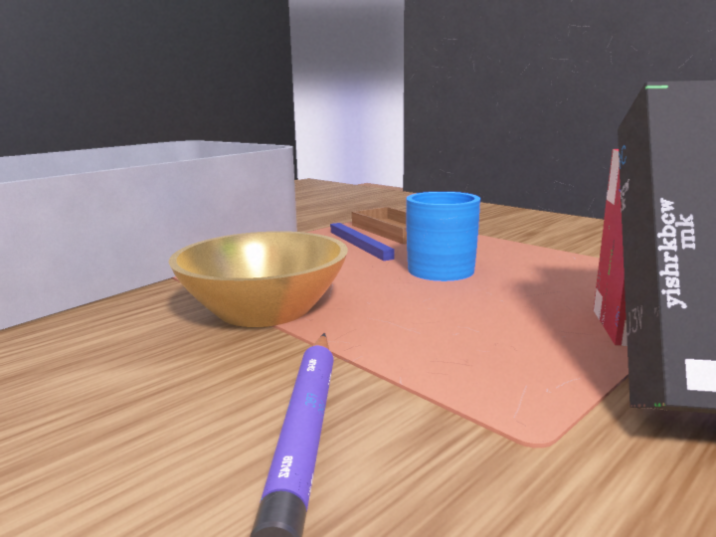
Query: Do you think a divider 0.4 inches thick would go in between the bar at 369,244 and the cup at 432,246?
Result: yes
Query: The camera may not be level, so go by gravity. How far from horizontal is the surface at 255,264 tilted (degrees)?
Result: 54 degrees
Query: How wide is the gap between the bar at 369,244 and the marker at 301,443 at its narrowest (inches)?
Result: 6.3 inches
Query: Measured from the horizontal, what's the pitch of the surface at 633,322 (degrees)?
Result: 90 degrees
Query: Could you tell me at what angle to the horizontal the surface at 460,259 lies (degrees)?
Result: 87 degrees
